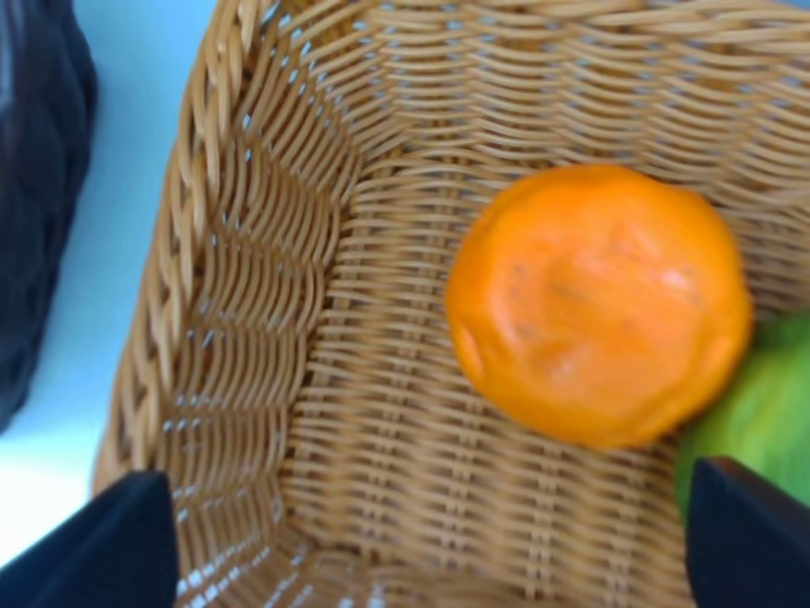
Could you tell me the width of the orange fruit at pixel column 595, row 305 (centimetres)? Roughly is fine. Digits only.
7
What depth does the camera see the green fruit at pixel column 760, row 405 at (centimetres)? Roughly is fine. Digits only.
18
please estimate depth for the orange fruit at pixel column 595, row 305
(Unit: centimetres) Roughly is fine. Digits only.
18
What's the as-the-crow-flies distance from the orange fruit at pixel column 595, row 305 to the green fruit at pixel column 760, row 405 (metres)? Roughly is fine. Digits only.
0.04
